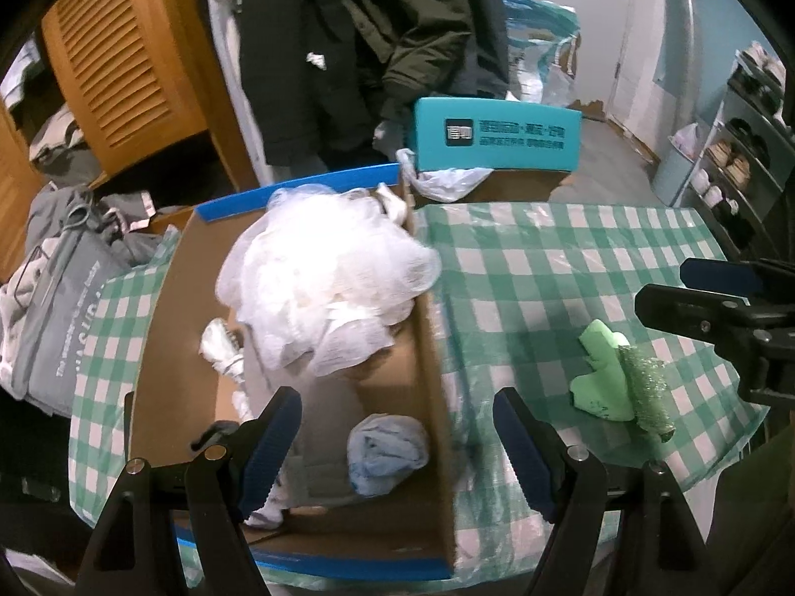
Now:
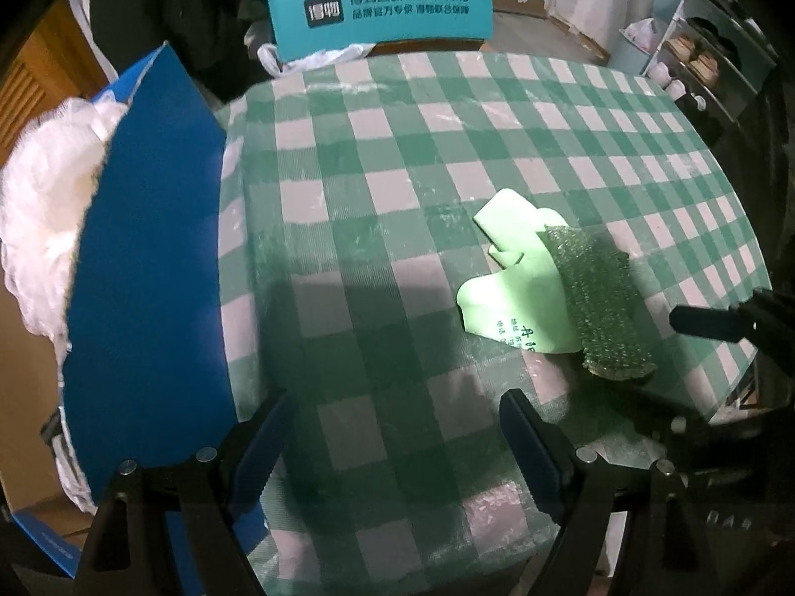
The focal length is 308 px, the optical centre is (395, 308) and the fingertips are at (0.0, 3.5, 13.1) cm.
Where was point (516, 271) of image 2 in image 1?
[601, 373]
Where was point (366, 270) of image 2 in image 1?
[524, 366]
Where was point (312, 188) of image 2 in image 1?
[491, 307]
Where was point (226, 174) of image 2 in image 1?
[429, 284]
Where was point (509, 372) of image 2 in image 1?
[594, 431]
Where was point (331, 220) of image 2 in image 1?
[504, 332]
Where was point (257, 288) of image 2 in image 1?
[466, 368]
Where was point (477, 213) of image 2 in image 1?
[580, 335]
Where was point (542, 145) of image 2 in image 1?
[617, 285]
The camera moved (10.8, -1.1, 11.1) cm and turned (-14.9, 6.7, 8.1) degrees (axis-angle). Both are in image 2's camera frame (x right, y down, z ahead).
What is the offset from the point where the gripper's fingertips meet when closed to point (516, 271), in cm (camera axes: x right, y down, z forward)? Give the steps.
Same point in image 1: (601, 373)
Lens distortion: too large to triangulate
Estimated depth ≈ 17.3 cm
Right of the camera ≈ 7.2 cm
Down from the camera ≈ -2.2 cm
From the fingertips = (right, down, depth) - fingertips = (7.2, -2.2, 17.3) - (0.0, 3.5, 13.1) = (7.2, -5.7, 4.2) cm
Between the fingers? no
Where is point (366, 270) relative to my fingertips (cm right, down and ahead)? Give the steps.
Same point in image 1: (524, 366)
Lens distortion: too large to triangulate
Estimated depth ≈ 17.5 cm
Right of the camera = (x - centre x) * depth / focal length = (366 - 395) * 17.5 / 308 = -1.6 cm
Down from the camera = (y - centre y) * depth / focal length = (270 - 308) * 17.5 / 308 = -2.2 cm
From the fingertips = (right, down, depth) - fingertips = (-1.6, -2.2, 17.5) - (0.0, 3.5, 13.1) = (-1.6, -5.7, 4.4) cm
Between the fingers? no
